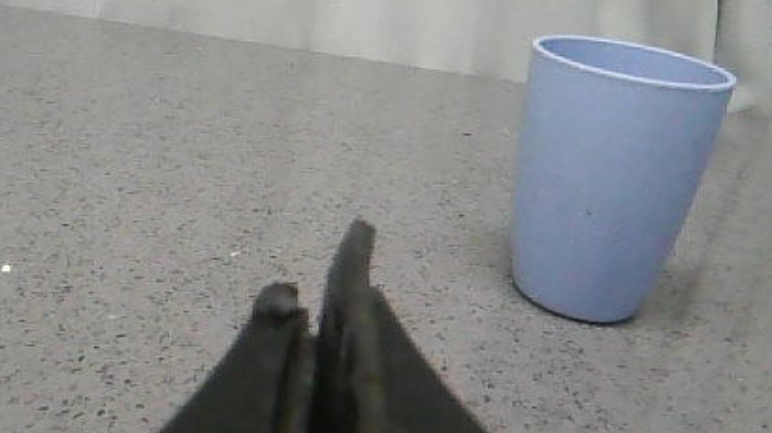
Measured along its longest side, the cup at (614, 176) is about 12 centimeters.
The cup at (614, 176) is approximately 7 centimeters in width.
